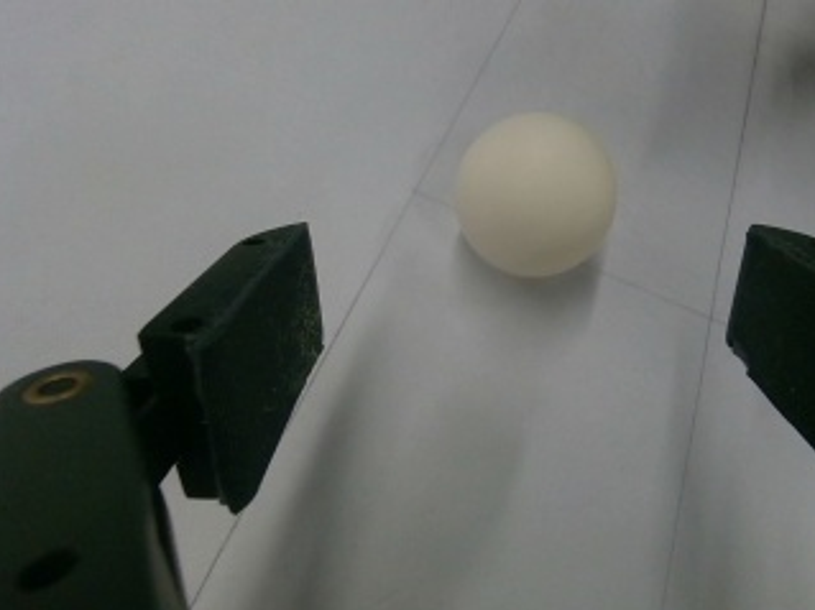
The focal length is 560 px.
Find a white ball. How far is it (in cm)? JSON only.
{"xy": [537, 172], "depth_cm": 12.1}
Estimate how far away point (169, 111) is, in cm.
15.4
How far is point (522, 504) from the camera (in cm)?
12.5
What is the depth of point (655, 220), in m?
0.172
